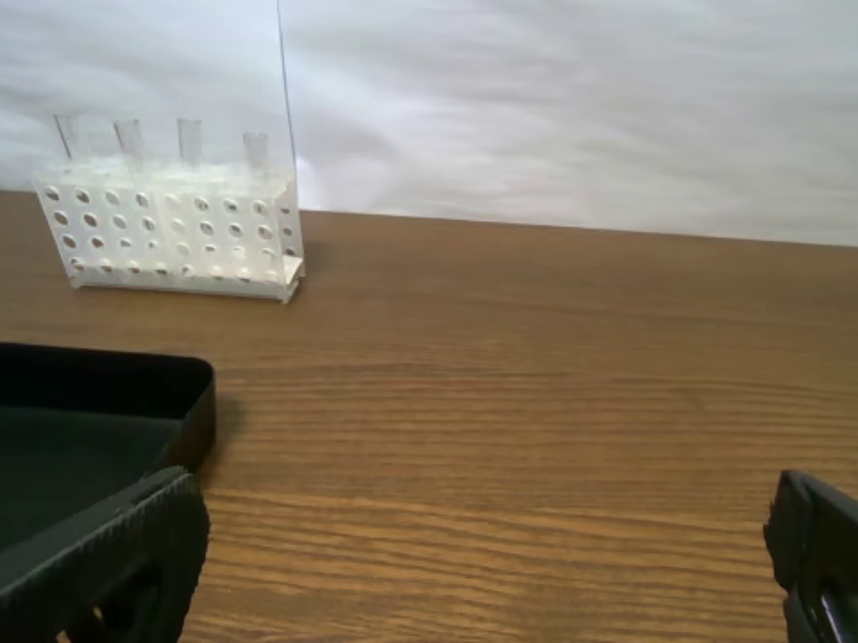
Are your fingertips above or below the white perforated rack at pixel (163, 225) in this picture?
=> below
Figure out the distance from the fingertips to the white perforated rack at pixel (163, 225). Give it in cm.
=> approx. 43 centimeters
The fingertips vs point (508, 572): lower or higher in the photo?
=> higher
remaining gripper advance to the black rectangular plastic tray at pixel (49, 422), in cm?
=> approx. 16 centimeters
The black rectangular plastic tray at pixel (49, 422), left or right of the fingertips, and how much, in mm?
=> 264 millimeters left
